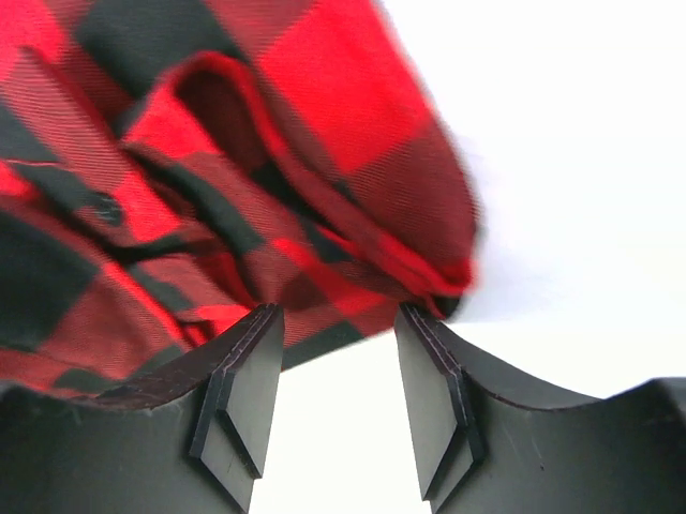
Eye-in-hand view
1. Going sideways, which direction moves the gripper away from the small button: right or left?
right
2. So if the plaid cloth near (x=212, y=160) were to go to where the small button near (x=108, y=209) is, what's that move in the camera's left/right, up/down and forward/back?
left by 3.7 cm, down by 1.3 cm and forward by 1.1 cm
